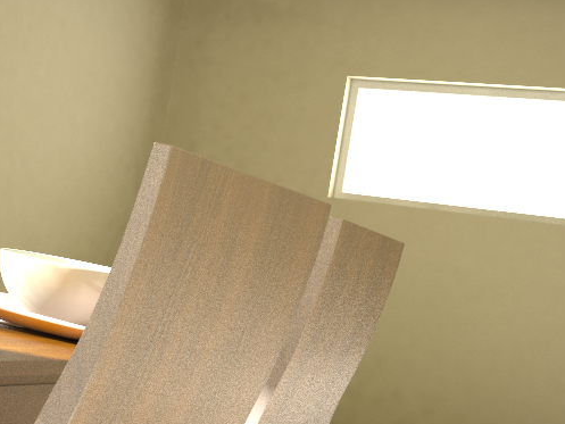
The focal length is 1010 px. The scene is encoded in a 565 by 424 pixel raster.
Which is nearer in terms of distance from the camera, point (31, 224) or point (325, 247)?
point (325, 247)

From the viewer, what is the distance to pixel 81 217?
6.65 meters

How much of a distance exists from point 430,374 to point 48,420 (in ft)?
19.3

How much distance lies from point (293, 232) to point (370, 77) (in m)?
6.01

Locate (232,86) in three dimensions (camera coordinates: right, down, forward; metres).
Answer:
(-0.37, -0.91, 7.33)

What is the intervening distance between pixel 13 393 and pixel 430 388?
5.63m

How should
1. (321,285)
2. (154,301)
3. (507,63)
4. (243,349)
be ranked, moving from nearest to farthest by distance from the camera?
(154,301)
(243,349)
(321,285)
(507,63)

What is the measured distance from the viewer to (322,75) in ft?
23.2

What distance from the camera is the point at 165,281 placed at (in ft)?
2.74

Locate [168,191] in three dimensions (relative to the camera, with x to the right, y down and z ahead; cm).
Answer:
(-9, -2, 80)

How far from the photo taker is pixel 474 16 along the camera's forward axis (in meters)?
6.71

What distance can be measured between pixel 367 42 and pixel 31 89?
7.68ft

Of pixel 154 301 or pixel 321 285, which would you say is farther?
pixel 321 285

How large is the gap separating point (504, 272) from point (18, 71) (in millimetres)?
3220

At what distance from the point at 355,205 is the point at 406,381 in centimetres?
121

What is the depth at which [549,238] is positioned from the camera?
6357mm

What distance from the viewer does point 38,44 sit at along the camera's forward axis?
19.7 ft

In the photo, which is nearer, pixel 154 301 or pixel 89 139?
pixel 154 301

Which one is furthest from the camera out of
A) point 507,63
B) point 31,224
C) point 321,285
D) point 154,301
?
point 507,63

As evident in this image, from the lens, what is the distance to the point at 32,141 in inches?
239

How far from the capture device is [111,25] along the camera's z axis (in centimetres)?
671

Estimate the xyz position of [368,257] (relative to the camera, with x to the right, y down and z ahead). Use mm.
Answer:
(122, 65, 1458)

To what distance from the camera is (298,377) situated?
4.49ft
